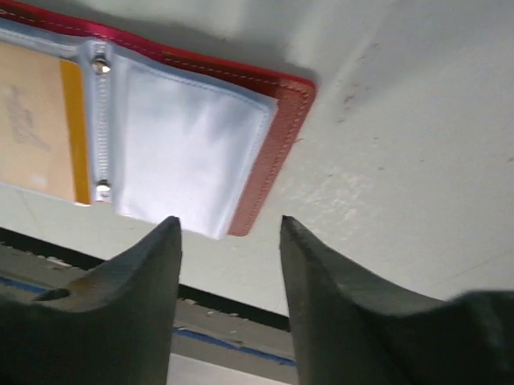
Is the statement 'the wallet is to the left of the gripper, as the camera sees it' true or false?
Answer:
true
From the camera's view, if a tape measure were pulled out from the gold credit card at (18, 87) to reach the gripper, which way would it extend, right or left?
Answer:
right
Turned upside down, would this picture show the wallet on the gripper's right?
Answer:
yes
